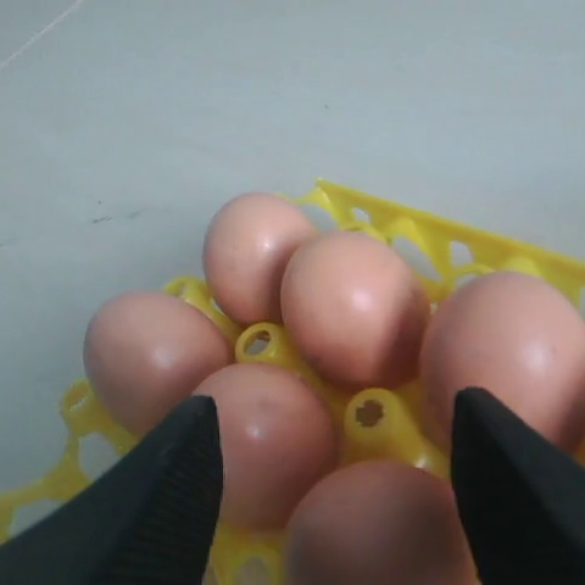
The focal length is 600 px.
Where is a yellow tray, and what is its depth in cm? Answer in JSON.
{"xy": [488, 250], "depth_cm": 19.5}
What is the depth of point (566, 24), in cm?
30.8
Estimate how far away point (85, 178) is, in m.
0.403
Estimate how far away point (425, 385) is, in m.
0.143
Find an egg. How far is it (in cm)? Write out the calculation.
Position in the image: (372, 525)
Opposite edges: (290, 523), (460, 523)
Size in the image = 460 - 290 = 170 px
Real size ≈ 3.4 cm
Depth = focal length * real size / size in the image = 600 * 3.4 / 170 = 12.0 cm
